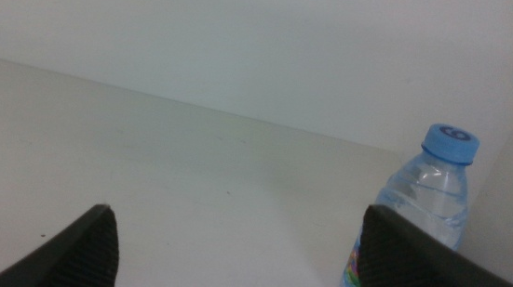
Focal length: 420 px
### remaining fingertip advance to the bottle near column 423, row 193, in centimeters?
13.9 centimeters

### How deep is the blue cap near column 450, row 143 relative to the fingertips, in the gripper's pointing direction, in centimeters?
13.4 centimeters

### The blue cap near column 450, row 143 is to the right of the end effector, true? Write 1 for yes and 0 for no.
1

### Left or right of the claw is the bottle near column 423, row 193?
right

